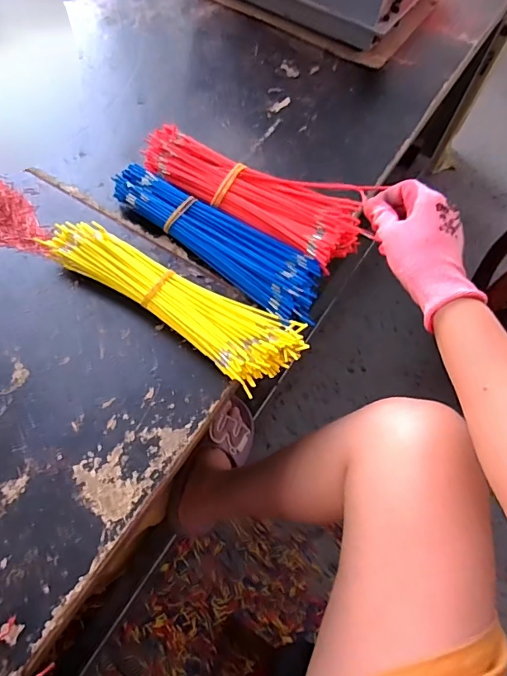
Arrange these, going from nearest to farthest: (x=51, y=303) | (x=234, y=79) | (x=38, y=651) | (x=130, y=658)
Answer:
(x=38, y=651) → (x=51, y=303) → (x=234, y=79) → (x=130, y=658)

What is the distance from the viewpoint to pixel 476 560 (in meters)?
0.376

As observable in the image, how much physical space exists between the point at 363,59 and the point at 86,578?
2.420ft

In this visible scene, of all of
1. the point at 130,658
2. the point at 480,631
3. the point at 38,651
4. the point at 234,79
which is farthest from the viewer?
the point at 130,658

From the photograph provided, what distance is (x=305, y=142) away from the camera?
0.613m

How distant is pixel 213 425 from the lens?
0.737 m

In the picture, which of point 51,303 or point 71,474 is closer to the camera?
point 71,474

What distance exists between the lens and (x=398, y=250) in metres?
0.425

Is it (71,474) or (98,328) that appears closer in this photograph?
(71,474)

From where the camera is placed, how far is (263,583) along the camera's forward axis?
32.85 inches

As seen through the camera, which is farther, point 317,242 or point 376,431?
point 317,242

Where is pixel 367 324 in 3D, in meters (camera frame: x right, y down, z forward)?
(0.267, -0.027, 1.127)

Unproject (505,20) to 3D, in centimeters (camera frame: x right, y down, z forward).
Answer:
(49.0, -61.6, 99.0)

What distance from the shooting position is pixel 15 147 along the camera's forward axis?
556mm

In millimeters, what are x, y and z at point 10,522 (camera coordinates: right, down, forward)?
(-189, 144, 351)

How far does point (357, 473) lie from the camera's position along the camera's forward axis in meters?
0.445

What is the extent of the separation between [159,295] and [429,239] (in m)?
0.242

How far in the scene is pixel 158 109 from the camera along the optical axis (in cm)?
61.7

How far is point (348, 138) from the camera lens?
0.628m

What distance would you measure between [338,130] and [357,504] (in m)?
0.466

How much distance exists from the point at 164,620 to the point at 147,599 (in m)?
0.046

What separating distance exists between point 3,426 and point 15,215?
0.235 metres

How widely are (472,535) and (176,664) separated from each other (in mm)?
632
